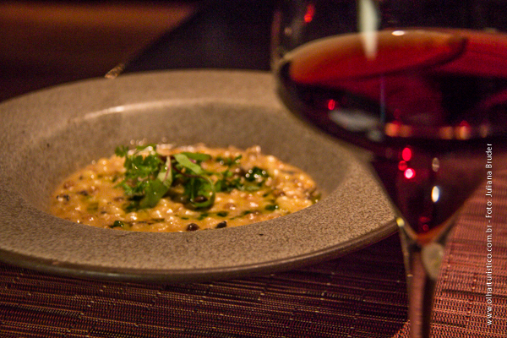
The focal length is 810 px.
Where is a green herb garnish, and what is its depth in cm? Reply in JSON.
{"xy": [179, 177], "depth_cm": 44.9}
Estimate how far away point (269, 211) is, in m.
0.431
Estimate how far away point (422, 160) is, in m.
0.286
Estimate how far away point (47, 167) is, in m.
0.469
